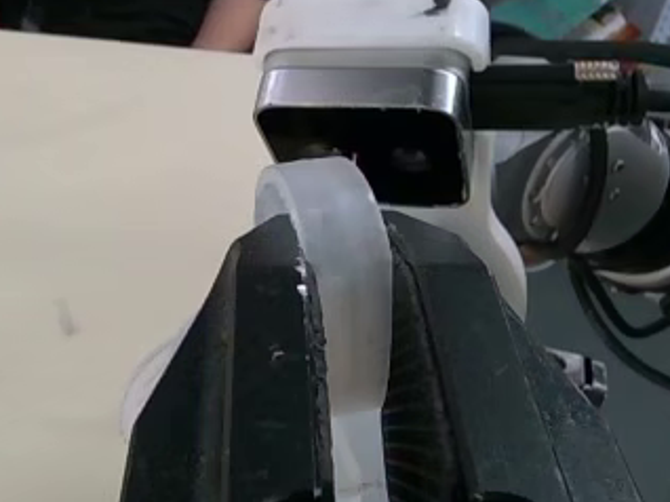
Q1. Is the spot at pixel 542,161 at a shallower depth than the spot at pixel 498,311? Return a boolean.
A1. False

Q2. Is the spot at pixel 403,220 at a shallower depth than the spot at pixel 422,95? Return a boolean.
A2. True

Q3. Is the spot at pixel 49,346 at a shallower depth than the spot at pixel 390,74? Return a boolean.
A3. False

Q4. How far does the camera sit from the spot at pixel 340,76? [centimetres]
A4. 15.2

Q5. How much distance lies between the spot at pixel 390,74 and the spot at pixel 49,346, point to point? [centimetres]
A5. 27.9

